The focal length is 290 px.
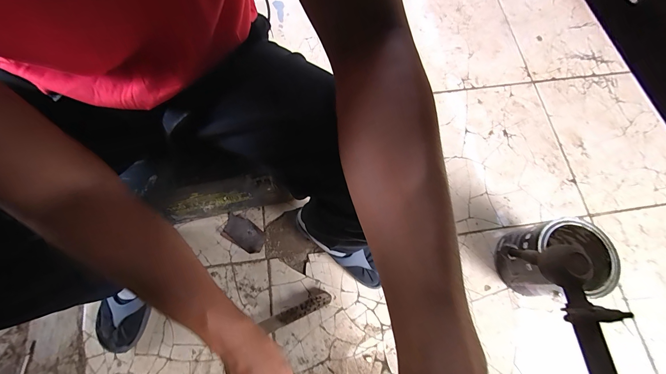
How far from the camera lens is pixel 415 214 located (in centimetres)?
17.0

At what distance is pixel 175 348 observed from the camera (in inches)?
23.08

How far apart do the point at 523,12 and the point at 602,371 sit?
98.4 cm

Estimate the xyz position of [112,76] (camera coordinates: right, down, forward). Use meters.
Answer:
(-0.240, -0.121, 0.311)

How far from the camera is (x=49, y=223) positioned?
238mm

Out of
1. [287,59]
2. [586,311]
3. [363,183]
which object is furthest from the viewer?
[287,59]

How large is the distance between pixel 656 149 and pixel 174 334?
3.887 feet

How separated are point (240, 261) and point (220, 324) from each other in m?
0.339

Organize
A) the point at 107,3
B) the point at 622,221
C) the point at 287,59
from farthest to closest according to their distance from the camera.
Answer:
1. the point at 622,221
2. the point at 287,59
3. the point at 107,3

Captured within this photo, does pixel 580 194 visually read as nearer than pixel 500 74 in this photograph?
Yes

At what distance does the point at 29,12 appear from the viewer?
7.87 inches

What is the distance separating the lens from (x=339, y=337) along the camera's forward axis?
607 millimetres

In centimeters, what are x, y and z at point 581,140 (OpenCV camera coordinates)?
(62.8, -11.8, 72.1)

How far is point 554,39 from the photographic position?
2.697 ft

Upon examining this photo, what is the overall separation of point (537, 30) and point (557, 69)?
137mm

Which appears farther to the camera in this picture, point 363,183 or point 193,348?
point 193,348

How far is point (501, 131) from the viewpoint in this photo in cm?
75.0

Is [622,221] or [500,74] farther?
[500,74]

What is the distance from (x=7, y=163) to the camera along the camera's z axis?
20.8 centimetres

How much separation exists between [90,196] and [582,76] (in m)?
1.080

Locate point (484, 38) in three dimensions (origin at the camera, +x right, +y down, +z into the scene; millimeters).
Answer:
(439, -432, 830)

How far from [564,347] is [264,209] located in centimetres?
71.4

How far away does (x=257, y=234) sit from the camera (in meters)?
0.662
